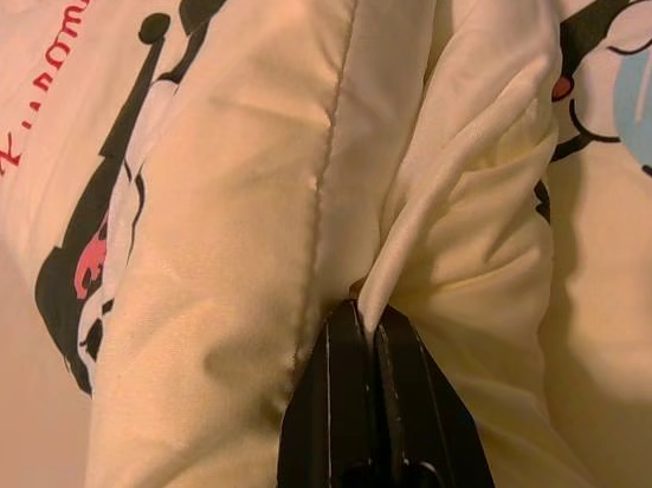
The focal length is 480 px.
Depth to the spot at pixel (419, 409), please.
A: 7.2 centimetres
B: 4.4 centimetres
A
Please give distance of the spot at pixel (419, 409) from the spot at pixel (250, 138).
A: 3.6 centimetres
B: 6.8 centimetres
B
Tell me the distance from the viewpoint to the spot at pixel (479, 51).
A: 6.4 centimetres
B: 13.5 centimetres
B
